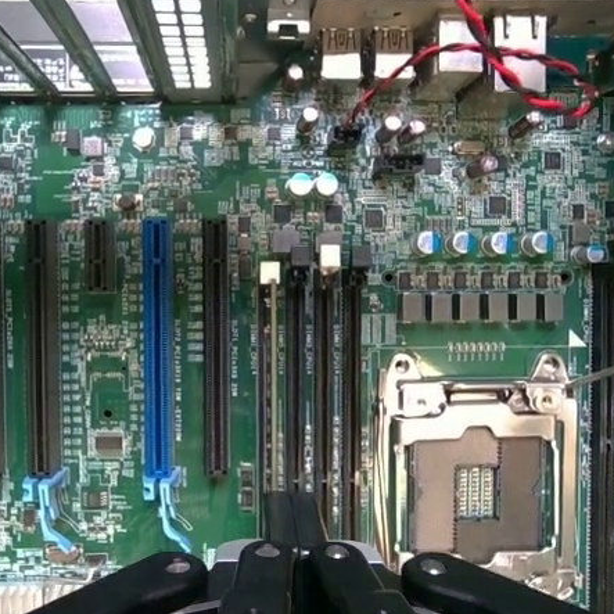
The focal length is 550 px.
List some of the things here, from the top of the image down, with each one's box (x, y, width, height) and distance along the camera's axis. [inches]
1. cylindrical capacitor: [297, 105, 25, 31]; 7.4 in
2. cylindrical capacitor: [507, 111, 36, 29]; 7.5 in
3. cylindrical capacitor: [466, 154, 33, 25]; 7.5 in
4. black RAM slot: [202, 218, 29, 260]; 7.4 in
5. black RAM slot: [85, 219, 33, 73]; 7.4 in
6. black RAM slot: [25, 220, 36, 257]; 7.7 in
7. cylindrical capacitor: [518, 230, 34, 28]; 7.7 in
8. cylindrical capacitor: [481, 231, 28, 27]; 7.6 in

